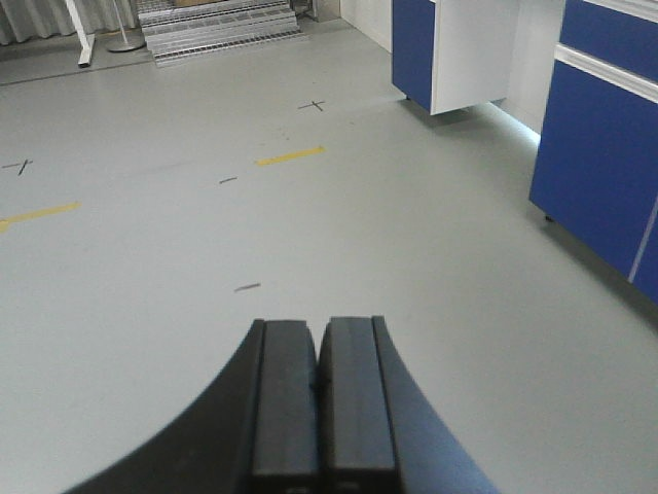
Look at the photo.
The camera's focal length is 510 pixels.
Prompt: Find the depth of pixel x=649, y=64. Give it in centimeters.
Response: Roughly 103.4 centimeters.

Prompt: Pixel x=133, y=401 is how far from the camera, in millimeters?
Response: Pixel x=133, y=401 sits about 1182 millimeters away.

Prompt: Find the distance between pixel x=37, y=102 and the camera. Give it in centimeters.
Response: It's about 279.5 centimeters away.

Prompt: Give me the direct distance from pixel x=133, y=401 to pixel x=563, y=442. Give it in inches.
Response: approx 36.7 inches

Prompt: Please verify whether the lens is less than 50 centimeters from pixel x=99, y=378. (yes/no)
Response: No

